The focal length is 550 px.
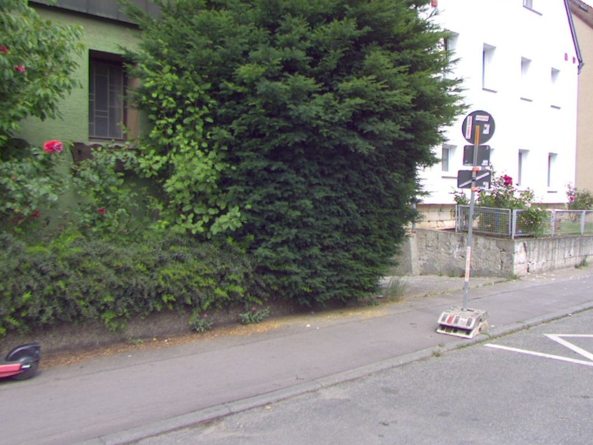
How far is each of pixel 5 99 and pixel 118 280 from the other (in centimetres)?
239

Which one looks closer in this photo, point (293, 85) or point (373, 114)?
point (293, 85)

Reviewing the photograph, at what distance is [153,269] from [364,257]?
302cm

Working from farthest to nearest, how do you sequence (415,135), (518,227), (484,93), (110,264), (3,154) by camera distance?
(484,93), (518,227), (415,135), (3,154), (110,264)

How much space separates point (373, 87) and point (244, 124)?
65.4 inches

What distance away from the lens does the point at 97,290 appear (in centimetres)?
540

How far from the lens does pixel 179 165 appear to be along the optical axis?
19.2ft

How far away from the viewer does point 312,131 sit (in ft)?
20.9

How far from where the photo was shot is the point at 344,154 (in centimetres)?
677

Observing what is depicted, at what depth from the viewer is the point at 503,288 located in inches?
398

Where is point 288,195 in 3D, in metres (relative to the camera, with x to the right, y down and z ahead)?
(-0.10, -0.32, 6.74)

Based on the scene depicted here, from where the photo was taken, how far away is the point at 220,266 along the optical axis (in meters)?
6.31

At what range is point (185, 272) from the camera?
19.6ft

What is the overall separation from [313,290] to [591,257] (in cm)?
999

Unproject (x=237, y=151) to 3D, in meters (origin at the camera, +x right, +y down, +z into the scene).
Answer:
(-0.71, -0.81, 6.52)

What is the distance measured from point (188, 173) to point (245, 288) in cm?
148

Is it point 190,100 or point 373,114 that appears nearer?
point 190,100

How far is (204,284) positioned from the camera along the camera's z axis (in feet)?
20.5

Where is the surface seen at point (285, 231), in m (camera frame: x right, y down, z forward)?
(-0.13, 0.10, 6.64)

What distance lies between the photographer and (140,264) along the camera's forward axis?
566 centimetres

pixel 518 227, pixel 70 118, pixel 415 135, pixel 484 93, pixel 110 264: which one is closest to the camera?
pixel 110 264

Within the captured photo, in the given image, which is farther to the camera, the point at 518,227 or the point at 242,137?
the point at 518,227

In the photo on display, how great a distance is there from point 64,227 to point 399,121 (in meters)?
3.98
